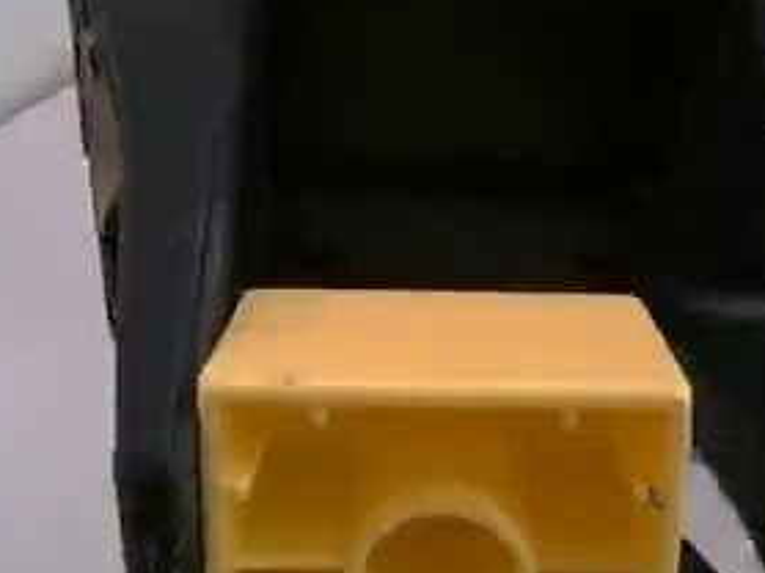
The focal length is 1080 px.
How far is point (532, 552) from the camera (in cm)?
7.3
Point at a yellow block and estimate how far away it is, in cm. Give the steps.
Pixel: (444, 475)
Opposite edges: (207, 568), (675, 568)
Span in pixels = 675 − 207 = 468 px
True span ≈ 3.1 cm
Depth = focal length × true span ÷ span in pixels = 1080 × 3.1 ÷ 468 = 7.2 cm
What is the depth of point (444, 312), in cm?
8.3
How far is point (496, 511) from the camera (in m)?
0.071
